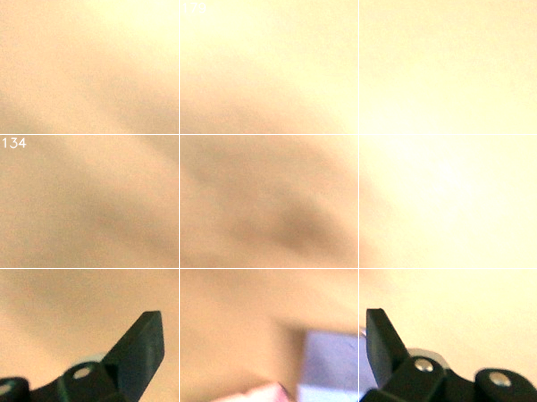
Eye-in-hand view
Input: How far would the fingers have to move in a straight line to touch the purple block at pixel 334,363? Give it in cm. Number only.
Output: 7.2
